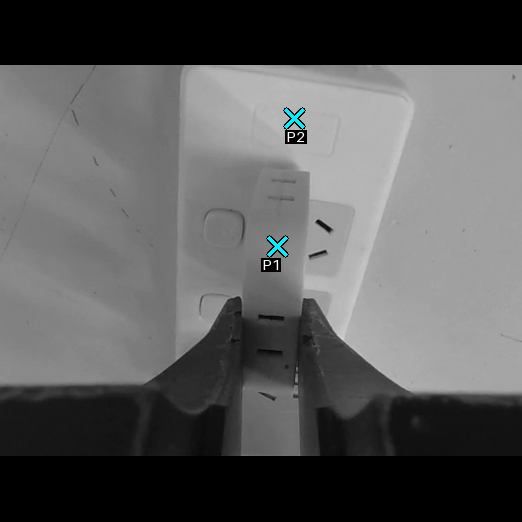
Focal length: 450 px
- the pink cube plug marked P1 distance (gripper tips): 0.036 m.
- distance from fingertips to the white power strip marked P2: 0.063 m.
